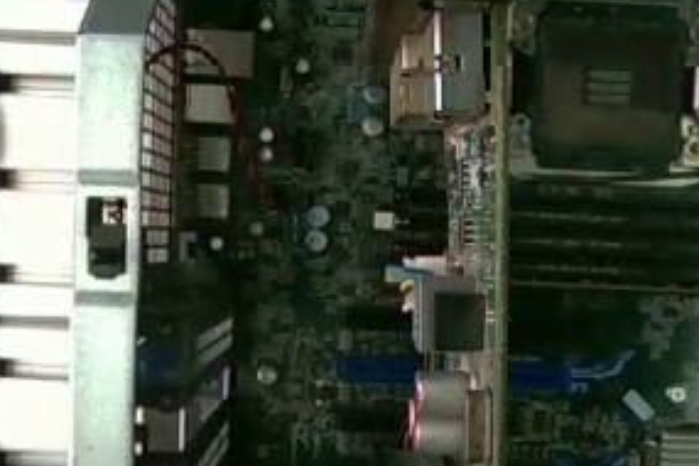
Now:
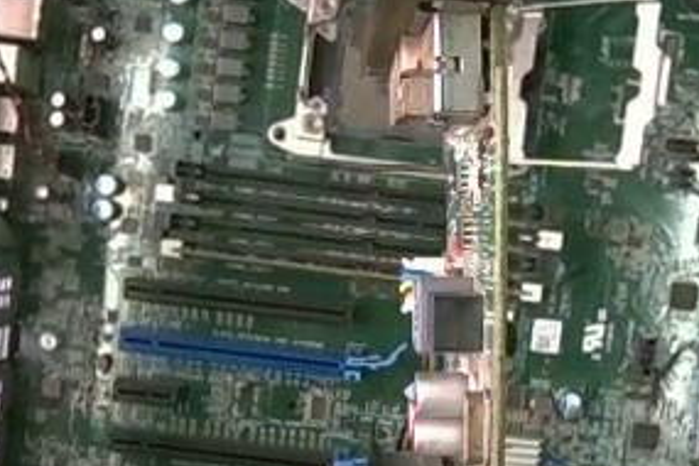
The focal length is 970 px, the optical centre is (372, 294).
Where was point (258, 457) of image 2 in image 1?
out of view
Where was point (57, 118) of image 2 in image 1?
[266, 154]
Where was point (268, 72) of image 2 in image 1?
hidden
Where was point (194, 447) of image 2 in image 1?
out of view
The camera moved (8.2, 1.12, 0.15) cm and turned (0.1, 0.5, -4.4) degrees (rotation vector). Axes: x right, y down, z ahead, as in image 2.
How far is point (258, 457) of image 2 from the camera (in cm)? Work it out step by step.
In image 1: out of view, so can't triangulate
Estimated depth ≈ 39.0 cm
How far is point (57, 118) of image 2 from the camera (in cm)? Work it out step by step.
In image 1: (266, 154)
Lens distortion: small
Corrected for the turn = (266, 154) rotated by (-0.1, -0.5, 4.4) degrees = (268, 148)
Shift in x = 268 - 57 = 211 px
Pixels from centre = 268 - 372 = -104 px
Depth = (focal length * move right - pixels from centre * move ahead) / shift = (970 * 8.2 - (-104) * 0.15) / 211 = (7954 - (-15.6)) / 211 = 7969.6 / 211 = 37.8 cm
